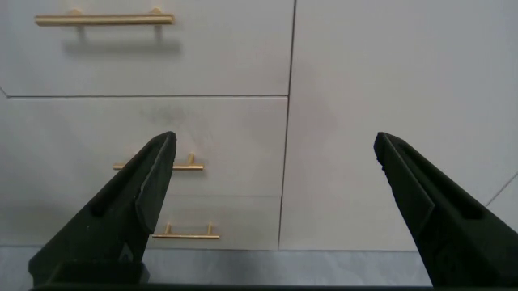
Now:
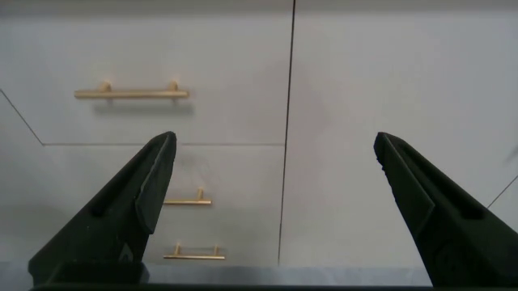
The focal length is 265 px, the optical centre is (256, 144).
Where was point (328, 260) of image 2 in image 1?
[331, 244]
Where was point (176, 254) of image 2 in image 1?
[166, 233]
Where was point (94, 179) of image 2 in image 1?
[71, 141]
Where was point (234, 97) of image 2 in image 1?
[228, 30]
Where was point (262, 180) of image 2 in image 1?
[261, 143]
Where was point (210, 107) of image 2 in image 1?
[200, 44]
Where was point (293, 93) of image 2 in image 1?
[298, 24]
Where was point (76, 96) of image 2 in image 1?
[38, 22]
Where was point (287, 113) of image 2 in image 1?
[291, 54]
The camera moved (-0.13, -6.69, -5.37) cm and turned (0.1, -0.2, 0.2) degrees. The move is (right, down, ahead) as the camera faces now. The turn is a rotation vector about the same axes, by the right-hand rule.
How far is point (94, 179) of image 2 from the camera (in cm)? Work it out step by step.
Match in image 1: (71, 141)
Lens distortion: small
Corrected for the turn = (71, 141) rotated by (-0.1, 0.2, -0.2) degrees = (72, 142)
Parallax in y = 142 - 179 = -37 px
Pixels from centre = 142 - 144 = -2 px
Depth = (focal length * move down - pixels from centre * move ahead) / parallax = (265 * (-6.69) - (-2) * (-5.37)) / (-37) = (-1772.85 - 10.74) / (-37) = -1783.59 / (-37) = 48.2 cm
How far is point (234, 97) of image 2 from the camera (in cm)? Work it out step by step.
Match in image 1: (228, 30)
Lens distortion: small
Corrected for the turn = (228, 30) rotated by (-0.1, 0.2, -0.2) degrees = (229, 31)
Parallax in y = 31 - 97 = -66 px
Pixels from centre = 31 - 144 = -113 px
Depth = (focal length * move down - pixels from centre * move ahead) / parallax = (265 * (-6.69) - (-113) * (-5.37)) / (-66) = (-1772.85 - 606.81) / (-66) = -2379.66 / (-66) = 36.1 cm
